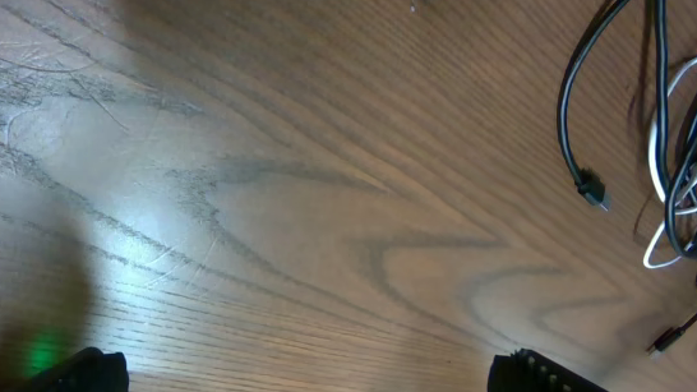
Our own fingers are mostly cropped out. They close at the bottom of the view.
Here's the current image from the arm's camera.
Query: In this picture, the black plug near x=590, y=188 is left of the gripper or right?
Result: right
Query: How far is the black plug near x=590, y=188 in front of your fingers, counting only the gripper's forward direction, in cm? Just the number.
Result: 18.5
